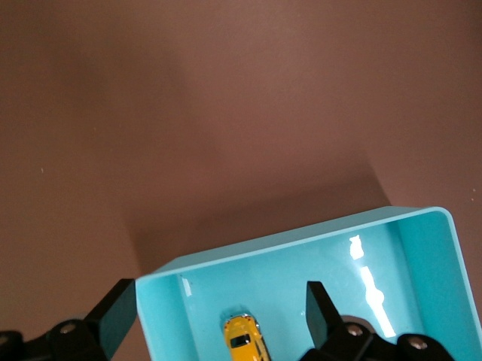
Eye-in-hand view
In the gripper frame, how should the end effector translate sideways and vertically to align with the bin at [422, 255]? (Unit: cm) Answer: Move the gripper 21.8 cm right and 4.4 cm down.
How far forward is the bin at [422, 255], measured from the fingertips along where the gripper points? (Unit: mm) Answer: Around 161 mm to go.
